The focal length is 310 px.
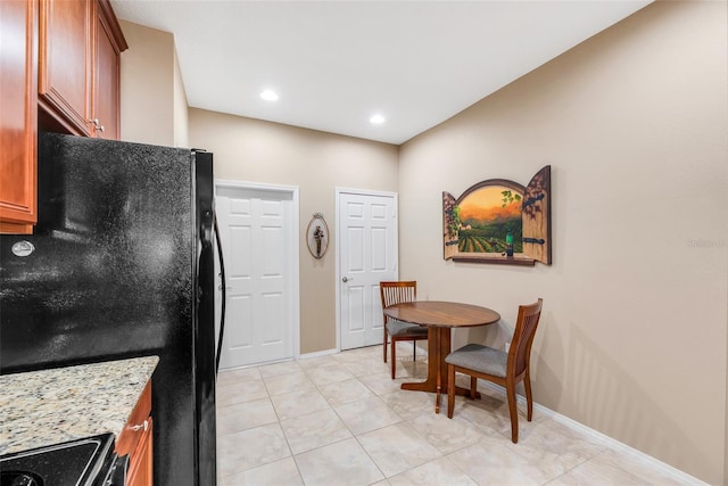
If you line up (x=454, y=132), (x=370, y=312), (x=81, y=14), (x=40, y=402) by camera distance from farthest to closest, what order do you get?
(x=370, y=312), (x=454, y=132), (x=81, y=14), (x=40, y=402)

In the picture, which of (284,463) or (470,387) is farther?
(470,387)

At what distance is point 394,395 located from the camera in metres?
2.73

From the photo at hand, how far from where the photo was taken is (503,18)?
2.00 meters

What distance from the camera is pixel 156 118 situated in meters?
2.07

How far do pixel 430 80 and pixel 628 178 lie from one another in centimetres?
166

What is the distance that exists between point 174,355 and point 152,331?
0.43 ft

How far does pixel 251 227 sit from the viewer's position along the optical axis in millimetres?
3467

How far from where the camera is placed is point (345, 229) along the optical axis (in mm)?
3912

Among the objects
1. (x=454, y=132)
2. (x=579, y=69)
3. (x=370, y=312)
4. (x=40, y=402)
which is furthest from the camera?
(x=370, y=312)

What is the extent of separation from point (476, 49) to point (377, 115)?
1.30 metres

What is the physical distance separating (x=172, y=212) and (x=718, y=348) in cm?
278

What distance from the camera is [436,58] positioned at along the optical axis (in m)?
2.40

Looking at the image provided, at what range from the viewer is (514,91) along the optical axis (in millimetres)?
2732

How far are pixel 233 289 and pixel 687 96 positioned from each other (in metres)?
3.85

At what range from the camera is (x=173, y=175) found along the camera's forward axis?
1.32m

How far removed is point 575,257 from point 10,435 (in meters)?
2.89

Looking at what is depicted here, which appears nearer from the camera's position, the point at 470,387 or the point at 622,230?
the point at 622,230

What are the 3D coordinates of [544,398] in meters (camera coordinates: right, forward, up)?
(1.42, 2.45, -1.23)

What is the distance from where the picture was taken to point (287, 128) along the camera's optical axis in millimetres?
3625

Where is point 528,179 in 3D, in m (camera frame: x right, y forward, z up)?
(1.38, 2.61, 0.53)

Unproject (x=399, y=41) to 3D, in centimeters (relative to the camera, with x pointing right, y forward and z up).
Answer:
(25, 221, 143)

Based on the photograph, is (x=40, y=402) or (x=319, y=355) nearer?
(x=40, y=402)
